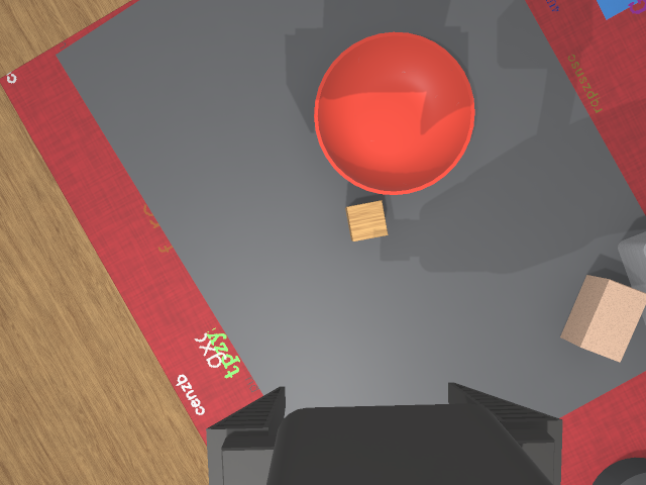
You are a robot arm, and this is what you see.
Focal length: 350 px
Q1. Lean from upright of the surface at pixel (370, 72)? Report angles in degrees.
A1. approximately 56°

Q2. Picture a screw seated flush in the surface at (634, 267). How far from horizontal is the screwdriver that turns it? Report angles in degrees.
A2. approximately 0°

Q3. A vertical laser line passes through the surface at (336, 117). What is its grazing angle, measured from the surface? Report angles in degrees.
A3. approximately 54°

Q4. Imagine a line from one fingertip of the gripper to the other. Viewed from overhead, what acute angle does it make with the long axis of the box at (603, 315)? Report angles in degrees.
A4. approximately 68°

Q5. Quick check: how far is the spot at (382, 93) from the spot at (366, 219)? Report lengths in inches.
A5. approximately 4.6 in

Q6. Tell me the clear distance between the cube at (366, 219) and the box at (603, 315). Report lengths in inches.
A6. approximately 7.3 in

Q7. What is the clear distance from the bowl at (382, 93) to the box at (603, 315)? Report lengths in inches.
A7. approximately 6.4 in

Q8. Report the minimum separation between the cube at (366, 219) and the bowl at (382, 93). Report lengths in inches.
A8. approximately 0.2 in

